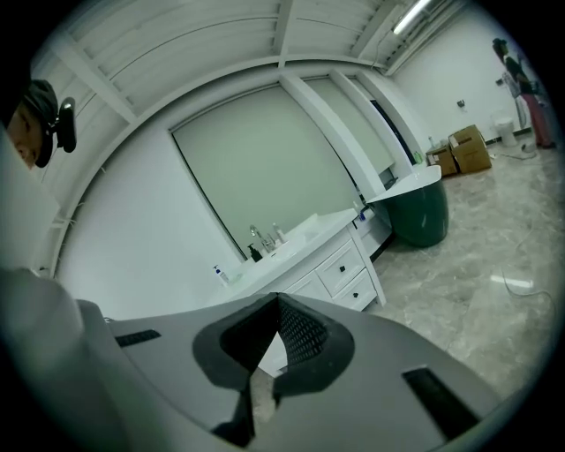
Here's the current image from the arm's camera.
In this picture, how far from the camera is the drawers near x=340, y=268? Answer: 27.2 inches
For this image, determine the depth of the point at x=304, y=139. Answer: 52.2 inches
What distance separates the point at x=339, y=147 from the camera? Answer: 51.6 inches
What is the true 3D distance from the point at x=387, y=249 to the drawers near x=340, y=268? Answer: 39.0 inches
